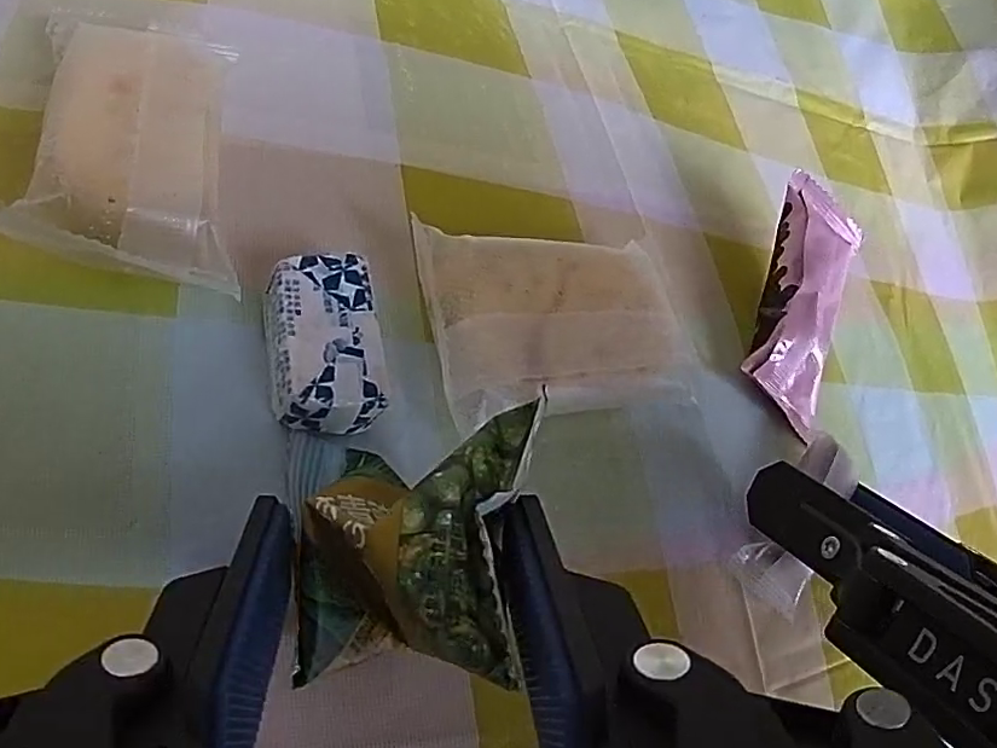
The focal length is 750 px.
If the pink packet located at <815, 244> were put where the green packet located at <398, 566> is and the green packet located at <398, 566> where the pink packet located at <815, 244> is, would the green packet located at <398, 566> be moving away from the camera?

Yes

In a mirrored, selfie-style preview of this shot, which way from the green packet located at <398, 566> is the pink packet located at <815, 244>: right or left?

Left

If the green packet located at <398, 566> is dragged toward the pink packet located at <815, 244>, which side of the green packet located at <398, 566> trails, right or left?

Left

Would the green packet located at <398, 566> need a longer hook than the pink packet located at <815, 244> to pull it in to the camera?

No

